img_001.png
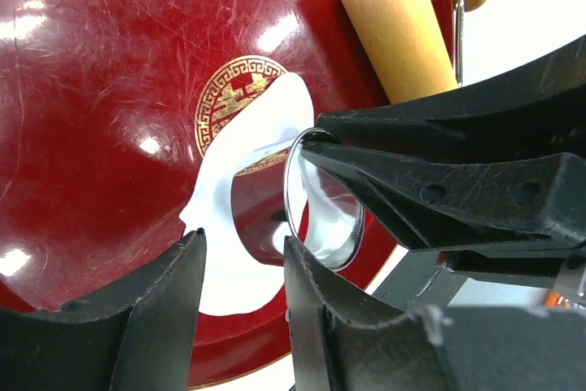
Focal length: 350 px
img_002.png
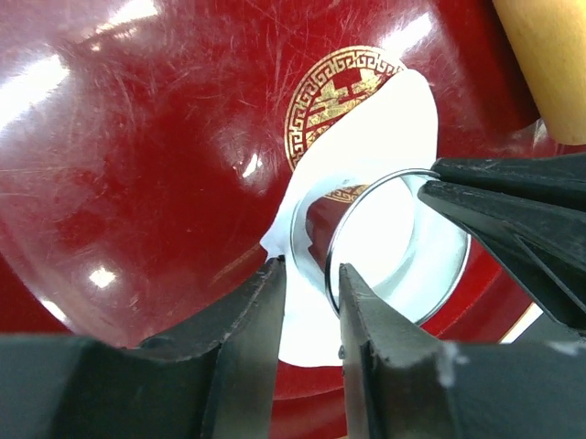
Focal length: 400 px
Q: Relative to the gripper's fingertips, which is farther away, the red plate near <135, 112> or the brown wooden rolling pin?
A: The brown wooden rolling pin
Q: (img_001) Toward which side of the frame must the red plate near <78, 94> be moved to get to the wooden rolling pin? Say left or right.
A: Right
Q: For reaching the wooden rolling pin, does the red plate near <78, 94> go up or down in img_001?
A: Up
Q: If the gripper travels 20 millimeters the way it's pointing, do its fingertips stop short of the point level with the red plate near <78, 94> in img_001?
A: Yes
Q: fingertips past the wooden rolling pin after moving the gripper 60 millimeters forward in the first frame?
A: No
